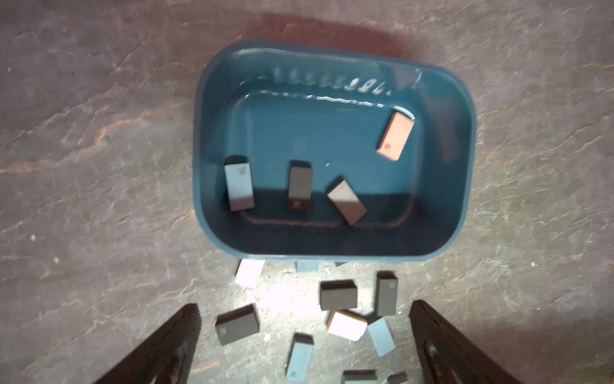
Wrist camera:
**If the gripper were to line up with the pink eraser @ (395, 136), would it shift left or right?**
right

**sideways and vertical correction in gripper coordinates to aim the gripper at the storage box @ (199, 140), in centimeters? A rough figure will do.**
left: 8 cm; up: 5 cm

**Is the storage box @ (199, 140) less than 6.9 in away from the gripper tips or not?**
yes

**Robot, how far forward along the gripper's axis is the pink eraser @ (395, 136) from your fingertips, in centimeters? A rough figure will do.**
18 cm

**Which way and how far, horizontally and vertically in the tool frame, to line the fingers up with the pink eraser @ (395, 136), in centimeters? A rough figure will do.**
right: 10 cm; up: 3 cm

